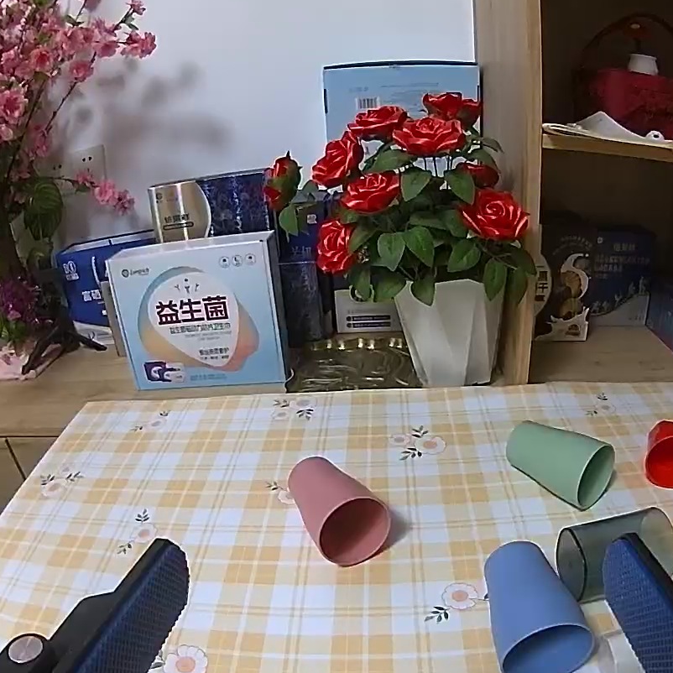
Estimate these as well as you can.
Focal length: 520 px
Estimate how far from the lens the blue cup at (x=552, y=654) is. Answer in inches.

around 13.5in

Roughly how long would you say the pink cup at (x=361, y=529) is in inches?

around 4.5in

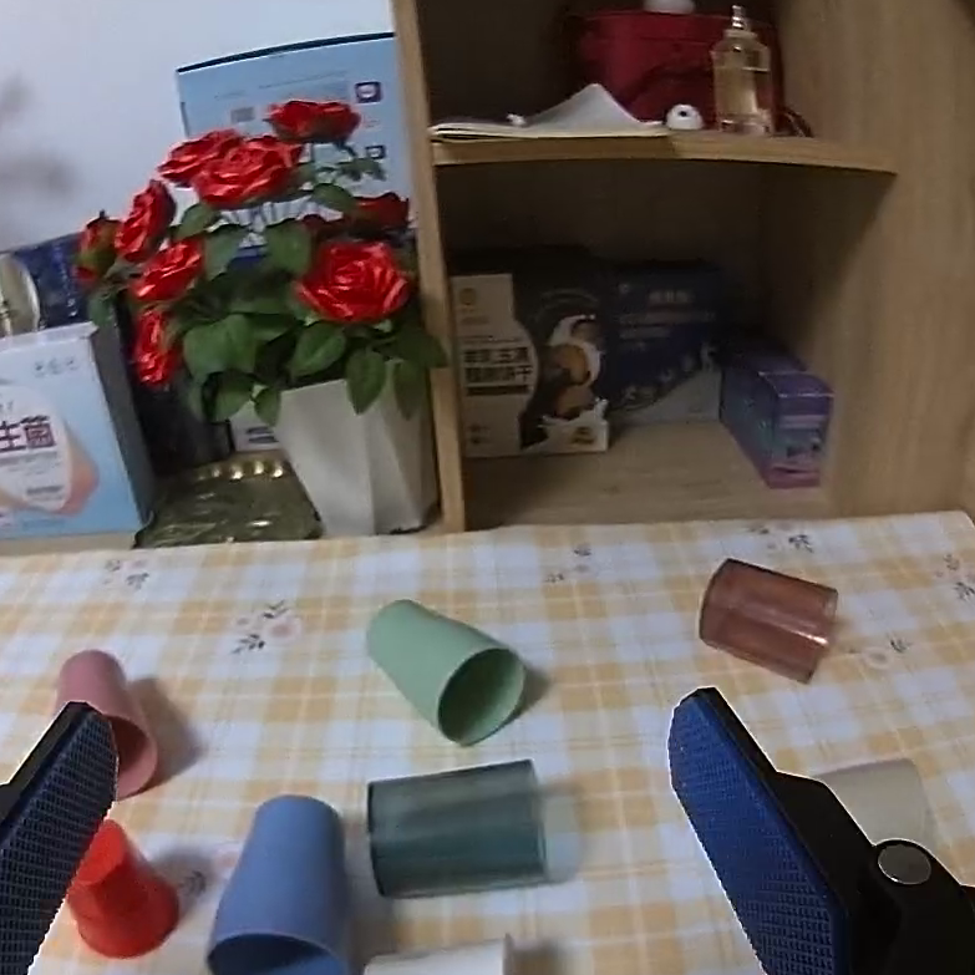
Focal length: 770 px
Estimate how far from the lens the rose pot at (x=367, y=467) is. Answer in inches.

around 28.0in

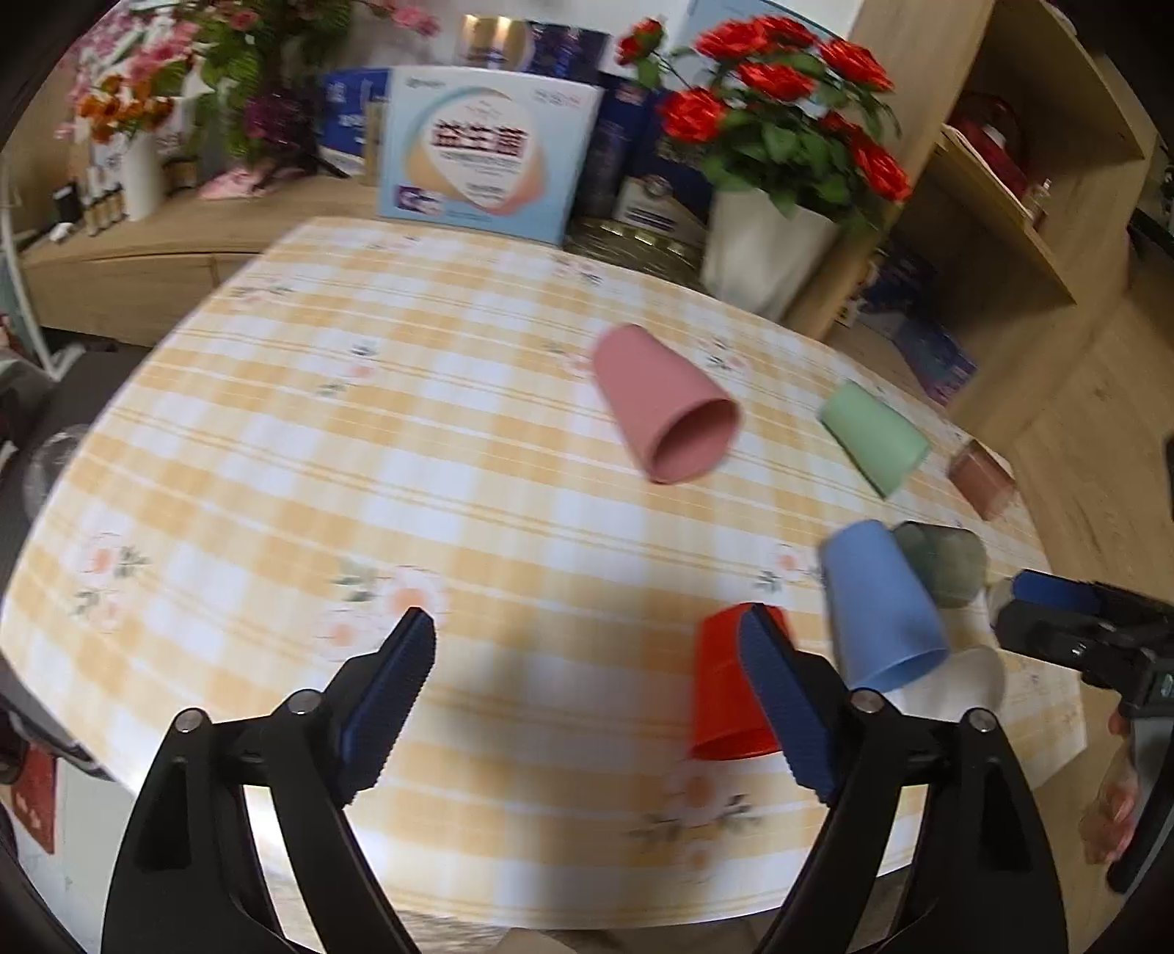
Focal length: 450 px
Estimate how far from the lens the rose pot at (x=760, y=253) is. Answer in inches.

around 18.3in

